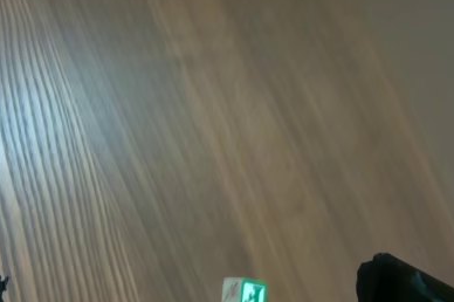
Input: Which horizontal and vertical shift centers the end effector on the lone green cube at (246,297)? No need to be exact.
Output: 6 cm right; 20 cm down.
